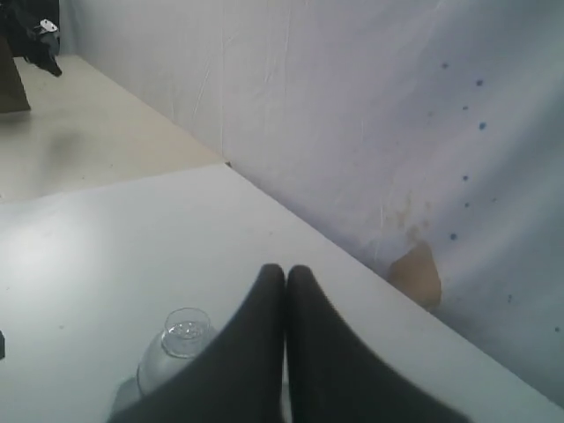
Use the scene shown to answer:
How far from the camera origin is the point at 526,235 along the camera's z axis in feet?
2.048

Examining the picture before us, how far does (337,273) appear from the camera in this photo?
85.5 centimetres

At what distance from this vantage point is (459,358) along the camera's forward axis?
69.5cm

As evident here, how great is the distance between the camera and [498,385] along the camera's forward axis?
65.3 cm

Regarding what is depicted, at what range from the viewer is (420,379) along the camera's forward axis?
643 millimetres

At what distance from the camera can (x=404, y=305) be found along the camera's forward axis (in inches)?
31.29

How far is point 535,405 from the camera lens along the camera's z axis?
62.8cm

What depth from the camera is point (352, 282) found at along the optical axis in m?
0.836

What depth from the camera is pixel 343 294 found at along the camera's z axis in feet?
2.613
